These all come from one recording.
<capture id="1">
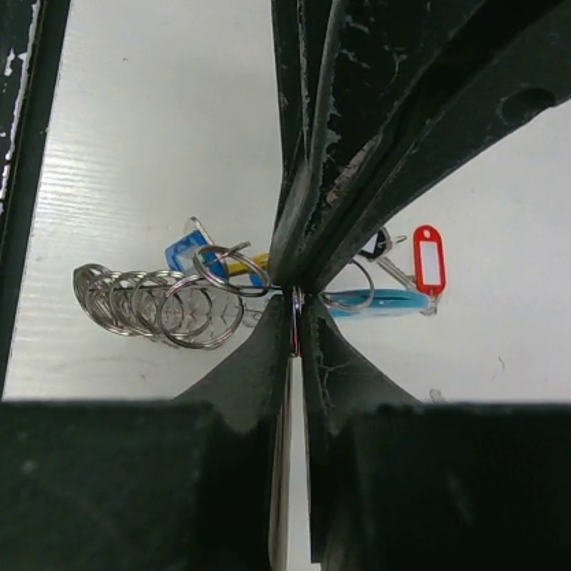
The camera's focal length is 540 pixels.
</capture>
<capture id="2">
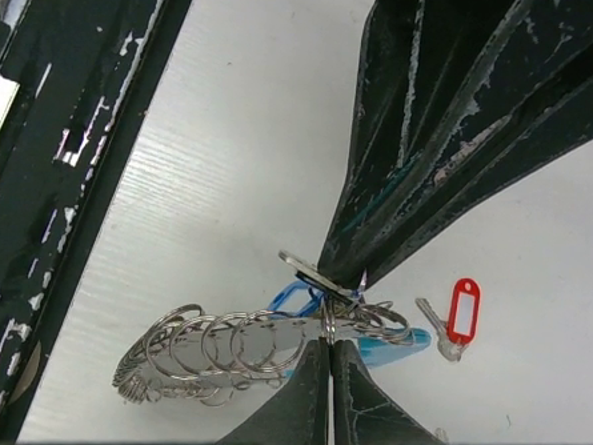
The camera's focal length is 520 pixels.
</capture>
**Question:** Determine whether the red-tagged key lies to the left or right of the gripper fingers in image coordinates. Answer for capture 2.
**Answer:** Right.

